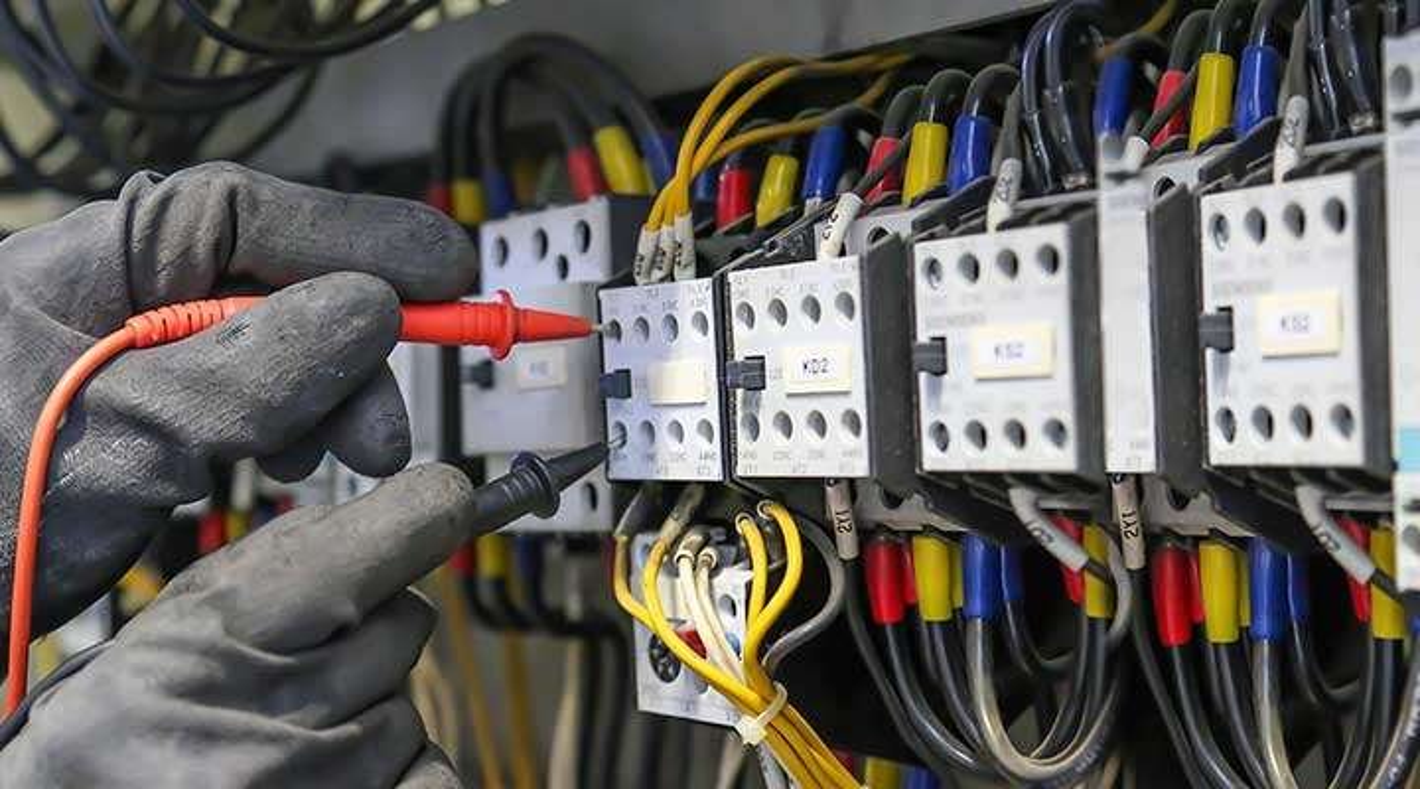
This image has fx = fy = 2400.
The photo places the black probe tip seen at column 531, row 486 at a depth of 62 centimeters.
A straight line from the black probe tip seen at column 531, row 486 to the yellow wire ferrule seen at column 1381, row 600 would be 21 centimeters long.
Measured from the camera, pixel column 1069, row 535 is 62 centimeters away.
The z-distance from the camera to the yellow wire ferrule seen at column 1381, row 600 is 58 centimeters.
Pixel column 1206, row 531 sits 60 centimeters from the camera.
Looking through the camera, pixel column 1344, row 369 is about 53 centimeters away.
From where the picture was taken, pixel column 734, row 184 is about 70 centimeters away.
